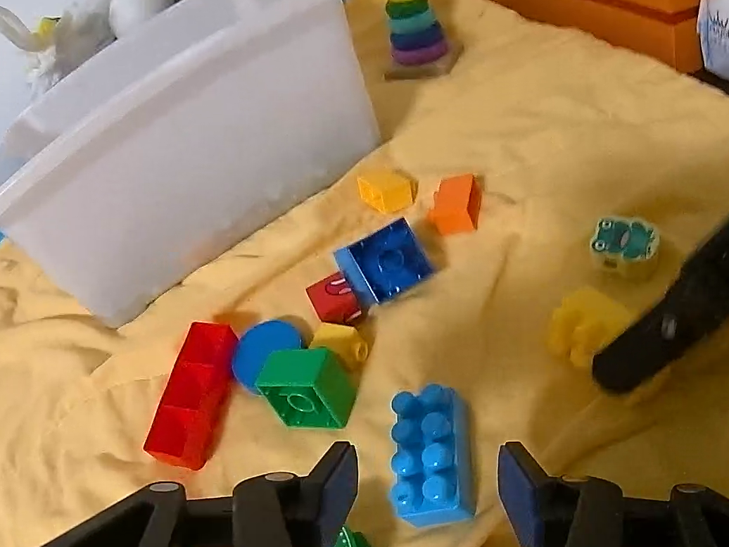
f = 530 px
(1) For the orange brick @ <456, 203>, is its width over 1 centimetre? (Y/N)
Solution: Y
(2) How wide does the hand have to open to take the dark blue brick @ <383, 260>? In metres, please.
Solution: Roughly 0.04 metres.
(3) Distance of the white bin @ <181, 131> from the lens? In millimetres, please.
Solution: Somewhere near 253 millimetres.
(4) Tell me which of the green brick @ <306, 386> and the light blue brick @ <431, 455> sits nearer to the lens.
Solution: Pretty sure it's the light blue brick.
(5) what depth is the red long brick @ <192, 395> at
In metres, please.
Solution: It's about 0.23 metres away.
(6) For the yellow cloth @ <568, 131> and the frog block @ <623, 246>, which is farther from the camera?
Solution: The yellow cloth, by depth.
